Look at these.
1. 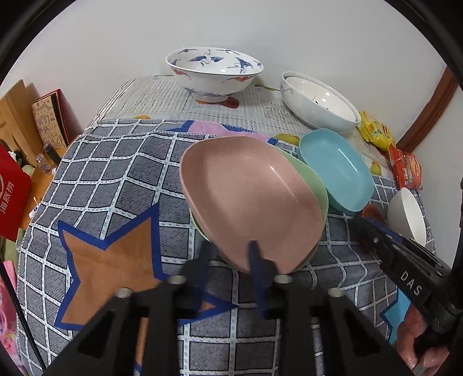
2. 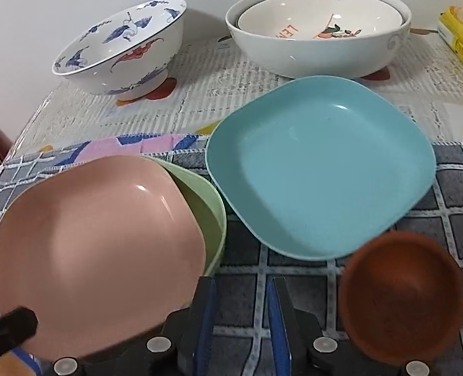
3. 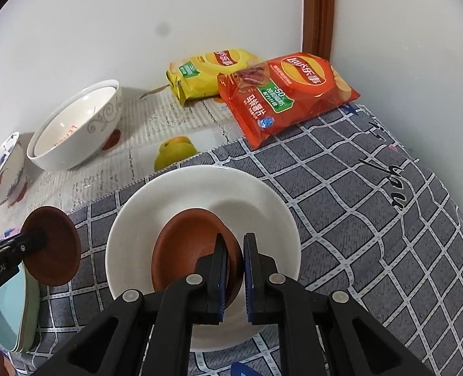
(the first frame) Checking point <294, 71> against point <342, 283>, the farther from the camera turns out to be point <294, 71>.
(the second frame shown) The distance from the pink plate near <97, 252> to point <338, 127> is 21 centimeters.
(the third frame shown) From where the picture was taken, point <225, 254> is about 9 centimeters away.
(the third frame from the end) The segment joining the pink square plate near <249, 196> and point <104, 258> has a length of 15 centimeters.
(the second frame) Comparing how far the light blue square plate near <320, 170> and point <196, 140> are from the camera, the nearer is the light blue square plate near <320, 170>.
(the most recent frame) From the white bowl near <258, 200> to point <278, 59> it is 22 centimeters.
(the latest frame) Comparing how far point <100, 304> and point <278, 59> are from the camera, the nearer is point <100, 304>.
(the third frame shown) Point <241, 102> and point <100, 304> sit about 27 centimeters from each other.
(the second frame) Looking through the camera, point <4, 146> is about 63 centimeters away.
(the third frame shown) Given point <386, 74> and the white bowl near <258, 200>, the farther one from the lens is point <386, 74>.
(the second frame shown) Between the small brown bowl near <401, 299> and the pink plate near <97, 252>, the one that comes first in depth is the small brown bowl.
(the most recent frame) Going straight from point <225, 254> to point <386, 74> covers 45 centimeters.
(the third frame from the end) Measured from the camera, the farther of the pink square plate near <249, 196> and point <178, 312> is the pink square plate near <249, 196>.
